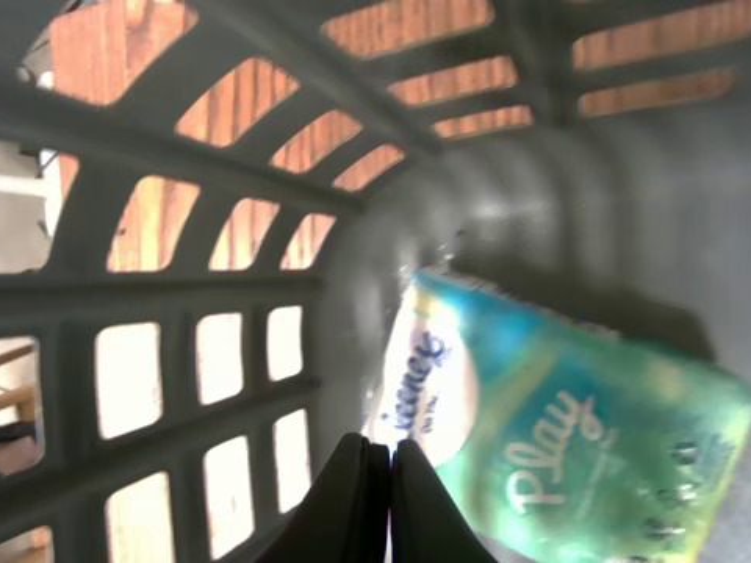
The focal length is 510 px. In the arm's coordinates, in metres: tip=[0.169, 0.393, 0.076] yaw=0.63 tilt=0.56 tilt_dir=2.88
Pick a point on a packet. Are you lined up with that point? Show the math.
Packet: at (578, 427)
Spot straight below the gripper: (420, 427)
Error right in the image ~ 0.034 m
Error up in the image ~ 0.004 m
Image right, in the arm's axes = (cos(yaw), sin(yaw)) = (cos(0.63), sin(0.63)) = (0.808, 0.589)
Image up, in the arm's axes = (-sin(yaw), cos(yaw)) = (-0.589, 0.808)
Move = error right * image right + error up * image up = 0.034 * (0.808, 0.589) + 0.004 * (-0.589, 0.808) = (0.025, 0.023) m
Target = tip + move = (0.169, 0.393) + (0.025, 0.023) = (0.194, 0.416) m
Distance to move = sqrt(0.025**2 + 0.023**2) = 0.034 m
Lined up (within 0.02 m)? 0.034 >= 0.02, so no
